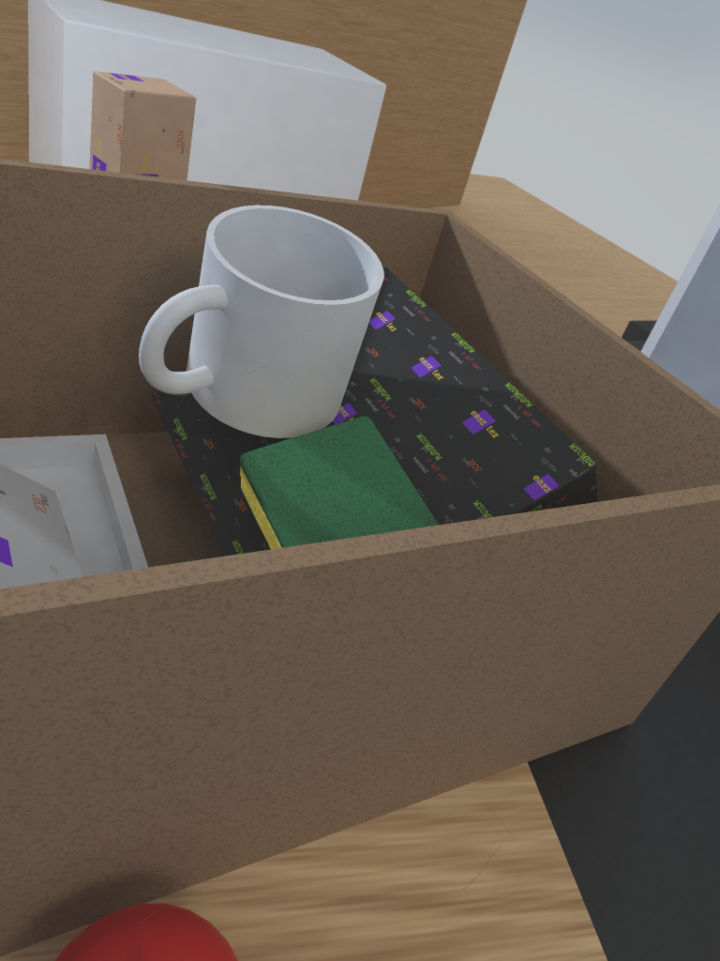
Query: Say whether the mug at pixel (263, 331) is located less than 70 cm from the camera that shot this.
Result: yes
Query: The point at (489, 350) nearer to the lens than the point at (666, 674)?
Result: no
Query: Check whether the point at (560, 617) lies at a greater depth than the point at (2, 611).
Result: yes
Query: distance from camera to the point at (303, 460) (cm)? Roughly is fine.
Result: 32 cm
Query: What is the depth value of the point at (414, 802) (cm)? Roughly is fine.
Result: 33 cm
